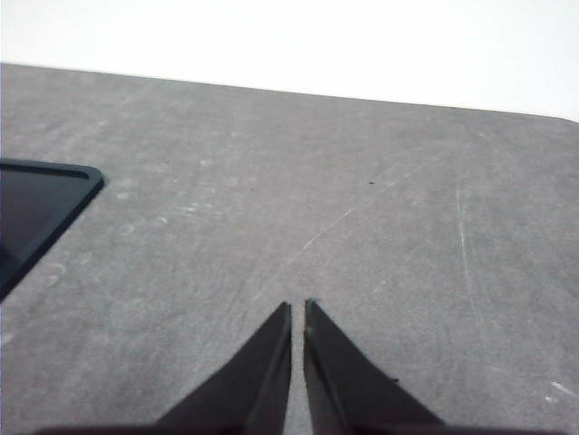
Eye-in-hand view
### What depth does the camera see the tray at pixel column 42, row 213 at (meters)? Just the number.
0.353

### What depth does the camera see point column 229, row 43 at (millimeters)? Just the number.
656

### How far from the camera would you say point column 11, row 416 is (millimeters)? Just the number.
212

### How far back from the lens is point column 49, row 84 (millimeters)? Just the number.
628

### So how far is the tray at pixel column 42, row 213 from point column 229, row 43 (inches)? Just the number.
16.6

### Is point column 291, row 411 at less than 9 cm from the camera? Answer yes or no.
no

